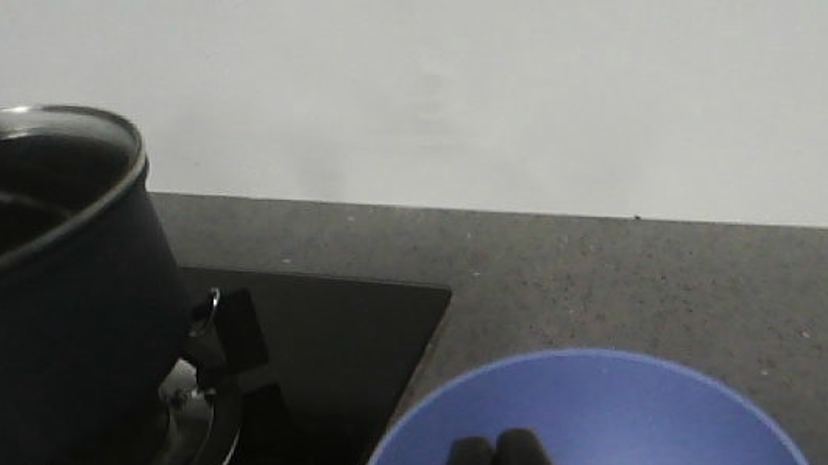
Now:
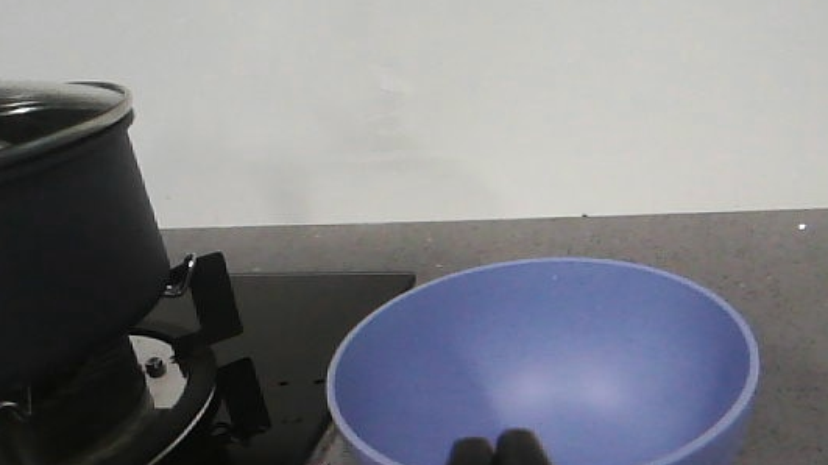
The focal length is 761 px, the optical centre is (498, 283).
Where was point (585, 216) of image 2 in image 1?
[637, 218]
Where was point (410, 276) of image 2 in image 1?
[447, 292]
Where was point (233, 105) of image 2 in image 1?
[264, 75]
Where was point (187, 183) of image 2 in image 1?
[217, 151]
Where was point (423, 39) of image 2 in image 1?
[472, 19]
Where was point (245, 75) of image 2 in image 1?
[278, 45]
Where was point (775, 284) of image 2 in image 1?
out of view
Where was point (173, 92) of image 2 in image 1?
[202, 58]
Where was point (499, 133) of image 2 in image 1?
[550, 124]
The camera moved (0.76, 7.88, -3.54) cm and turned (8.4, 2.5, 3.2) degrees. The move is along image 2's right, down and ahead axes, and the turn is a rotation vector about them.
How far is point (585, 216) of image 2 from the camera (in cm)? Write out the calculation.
Match in image 1: (637, 218)
Lens distortion: small
Corrected for the turn = (637, 218) rotated by (-8.4, -2.5, -3.2) degrees = (602, 323)
Shift in y = 323 − 216 = 107 px
Pixels from centre = 323 − 283 = 40 px
Depth = (focal length × move down − pixels from centre × move ahead) ÷ shift = (761 × 7.88 − 40 × (-3.54)) ÷ 107 = (5996.68 − (-141.6)) ÷ 107 = 6138.28 ÷ 107 = 57.4 cm
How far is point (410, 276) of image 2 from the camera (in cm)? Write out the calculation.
Match in image 1: (447, 292)
Lens distortion: small
Corrected for the turn = (447, 292) rotated by (-8.4, -2.5, -3.2) degrees = (416, 409)
Shift in y = 409 − 276 = 133 px
Pixels from centre = 409 − 283 = 126 px
Depth = (focal length × move down − pixels from centre × move ahead) ÷ shift = (761 × 7.88 − 126 × (-3.54)) ÷ 133 = (5996.68 − (-446.04)) ÷ 133 = 6442.72 ÷ 133 = 48.4 cm
